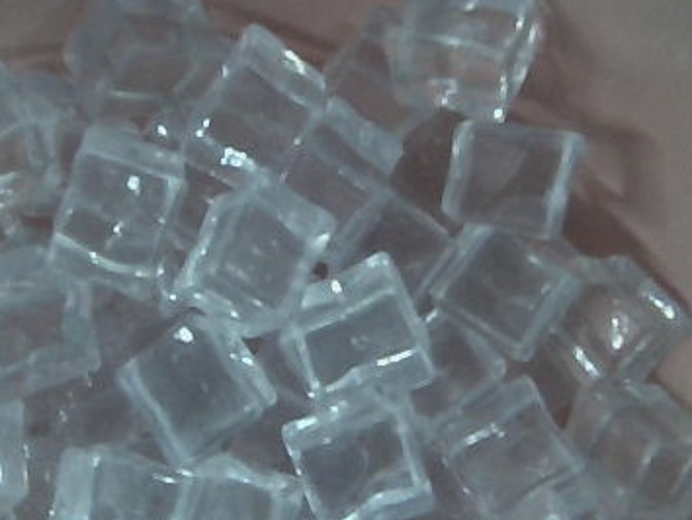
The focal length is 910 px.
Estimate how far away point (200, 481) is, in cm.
17.2
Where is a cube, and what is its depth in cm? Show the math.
Pixel: (196, 386)
Opposite edges: (145, 422), (247, 352)
Size in the image = √((247 − 145)² + (422 − 352)²) = 124 px
Real size ≈ 2.3 cm
Depth = focal length × real size ÷ size in the image = 910 × 2.3 ÷ 124 = 16.9 cm
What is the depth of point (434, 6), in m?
0.179
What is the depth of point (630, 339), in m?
0.190
